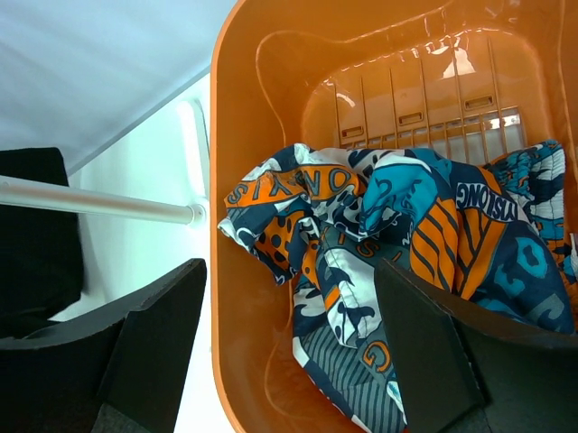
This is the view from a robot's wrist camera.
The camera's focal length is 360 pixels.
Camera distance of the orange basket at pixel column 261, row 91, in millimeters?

Roughly 358 millimeters.

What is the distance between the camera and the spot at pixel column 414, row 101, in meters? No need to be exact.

Depth: 0.37 meters.

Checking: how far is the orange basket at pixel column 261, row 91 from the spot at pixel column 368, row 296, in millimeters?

My estimate is 228 millimeters.

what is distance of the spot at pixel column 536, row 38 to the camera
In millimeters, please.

That's 307 millimeters.

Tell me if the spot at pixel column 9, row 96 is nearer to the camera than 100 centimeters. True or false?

true

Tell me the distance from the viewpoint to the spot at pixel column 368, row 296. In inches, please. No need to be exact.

About 10 inches from the camera.

